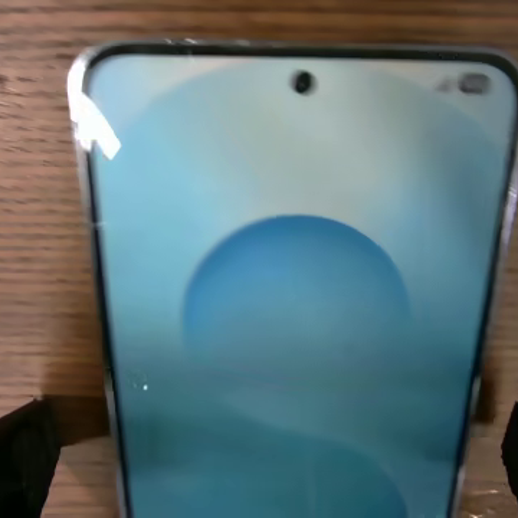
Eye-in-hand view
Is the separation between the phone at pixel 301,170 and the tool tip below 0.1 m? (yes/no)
yes
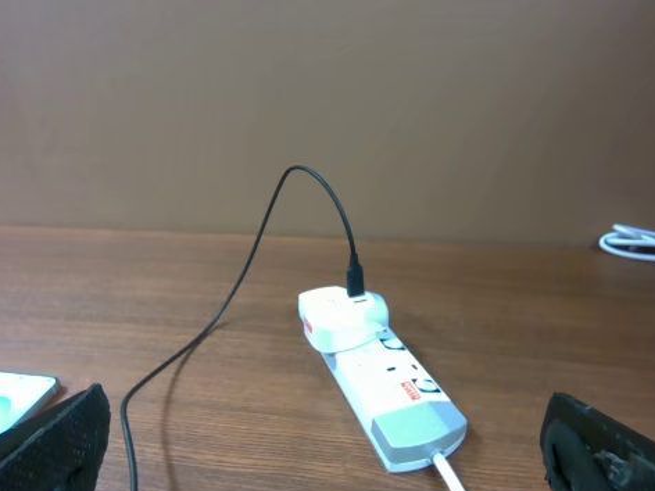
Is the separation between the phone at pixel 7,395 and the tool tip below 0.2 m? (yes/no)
no
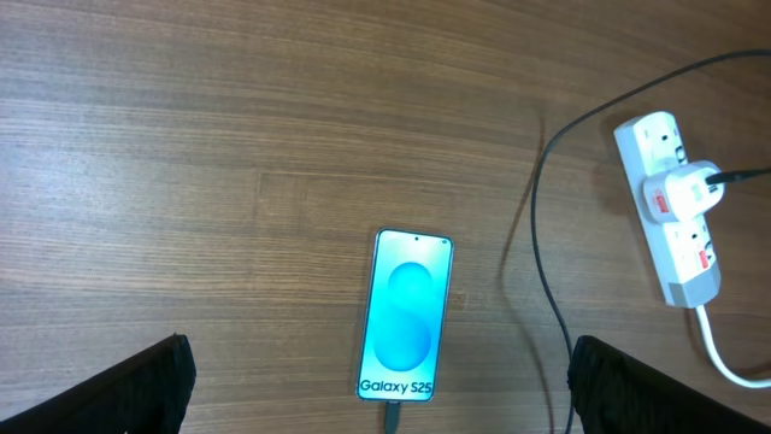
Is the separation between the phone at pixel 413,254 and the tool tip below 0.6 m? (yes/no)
yes
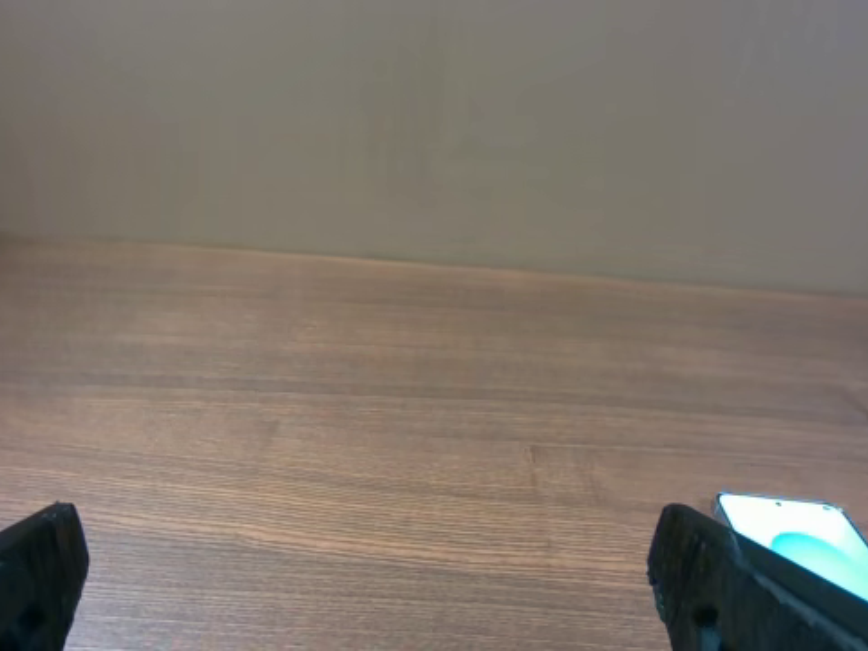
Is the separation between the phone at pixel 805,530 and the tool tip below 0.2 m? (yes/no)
no
